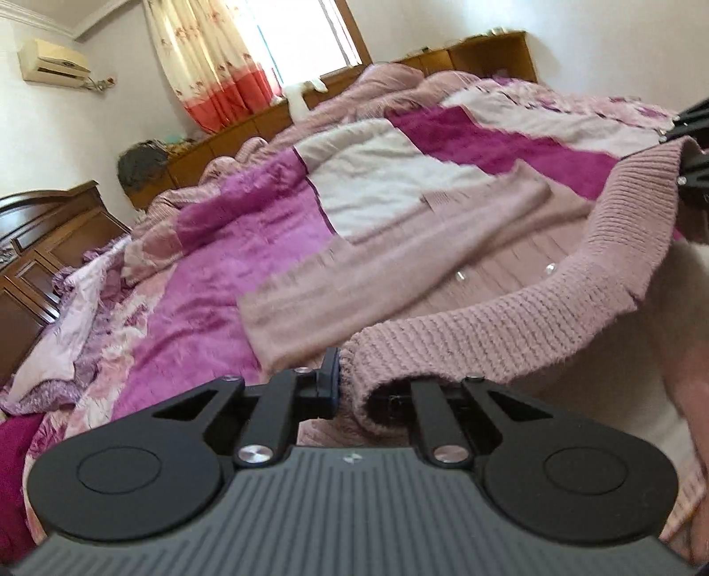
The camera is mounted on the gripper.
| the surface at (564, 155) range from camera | 48.1 centimetres |
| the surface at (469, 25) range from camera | 202.9 centimetres |
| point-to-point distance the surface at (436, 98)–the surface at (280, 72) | 213.3 centimetres |
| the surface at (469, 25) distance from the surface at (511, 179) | 259.0 centimetres |
